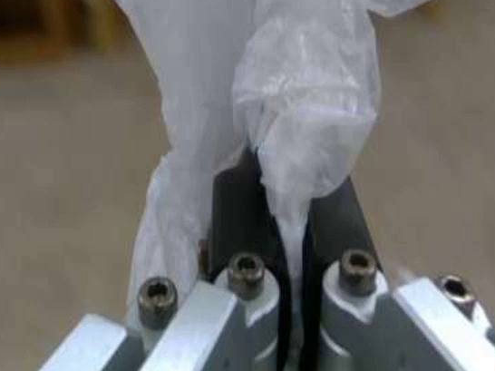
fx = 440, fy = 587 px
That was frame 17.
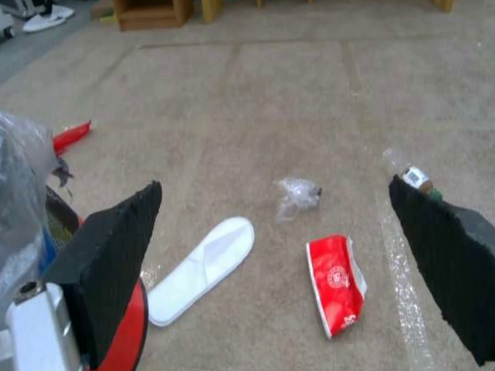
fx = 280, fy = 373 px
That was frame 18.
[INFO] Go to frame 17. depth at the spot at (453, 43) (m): 1.557
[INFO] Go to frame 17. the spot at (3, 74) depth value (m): 1.667
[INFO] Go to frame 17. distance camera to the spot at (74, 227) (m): 1.033
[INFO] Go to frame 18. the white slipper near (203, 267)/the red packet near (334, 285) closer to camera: red packet
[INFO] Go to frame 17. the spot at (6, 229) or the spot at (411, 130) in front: spot at (6, 229)
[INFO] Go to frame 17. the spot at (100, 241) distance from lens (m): 0.999
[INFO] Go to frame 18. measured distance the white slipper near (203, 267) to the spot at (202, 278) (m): 0.023
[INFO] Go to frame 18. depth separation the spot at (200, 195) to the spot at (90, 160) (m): 0.158
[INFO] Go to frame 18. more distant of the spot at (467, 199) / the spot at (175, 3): spot at (175, 3)
